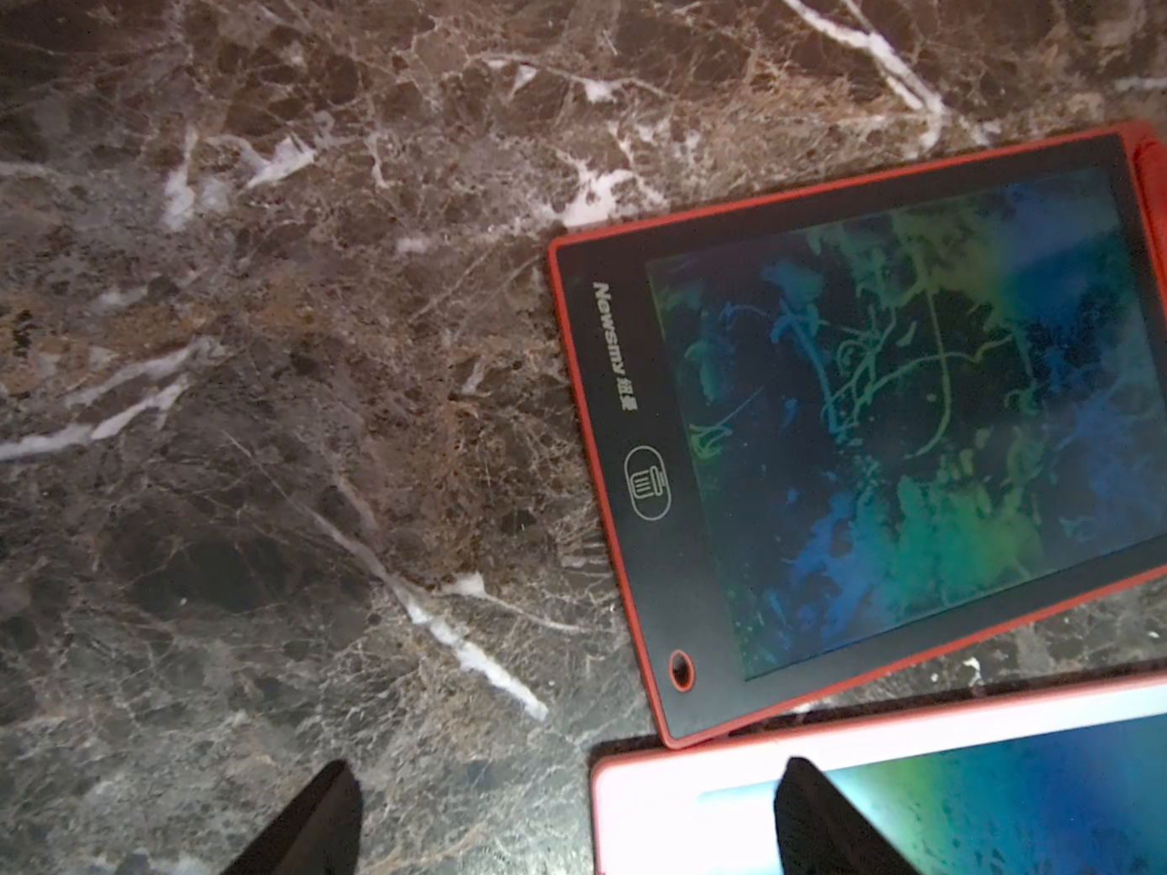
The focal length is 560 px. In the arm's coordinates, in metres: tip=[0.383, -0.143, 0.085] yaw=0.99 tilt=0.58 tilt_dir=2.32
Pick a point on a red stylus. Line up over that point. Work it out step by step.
Red stylus: pixel (1166, 286)
Going straight down, the gripper lands at: (530, 683)
Error right in the picture ≈ 0.221 m
Error up in the picture ≈ 0.119 m
Picture right, in the arm's axes = (cos(yaw), sin(yaw)) = (cos(0.99), sin(0.99)) = (0.549, 0.836)
Picture up, in the arm's axes = (-sin(yaw), cos(yaw)) = (-0.836, 0.549)
Move = error right · picture right + error up · picture up = 0.221 · (0.549, 0.836) + 0.119 · (-0.836, 0.549) = (0.022, 0.250) m
Target = tip + move = (0.383, -0.143) + (0.022, 0.250) = (0.405, 0.107) m
Distance to move = √(0.022² + 0.250²) = 0.251 m
Lined up before the move (within 0.02 m)? 0.251 ≥ 0.02, so no
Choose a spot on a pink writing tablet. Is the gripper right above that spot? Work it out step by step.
Pink writing tablet: pixel (993, 853)
Going straight down, the gripper lands at: (530, 683)
Error right in the picture ≈ 0.143 m
Error up in the picture ≈ -0.053 m
Picture right, in the arm's axes = (cos(yaw), sin(yaw)) = (cos(0.99), sin(0.99)) = (0.549, 0.836)
Picture up, in the arm's axes = (-sin(yaw), cos(yaw)) = (-0.836, 0.549)
Move = error right · picture right + error up · picture up = 0.143 · (0.549, 0.836) + (-0.053) · (-0.836, 0.549) = (0.123, 0.090) m
Target = tip + move = (0.383, -0.143) + (0.123, 0.090) = (0.506, -0.053) m
Distance to move = √(0.123² + 0.090²) = 0.152 m
Lined up (within 0.02 m)? 0.152 ≥ 0.02, so no
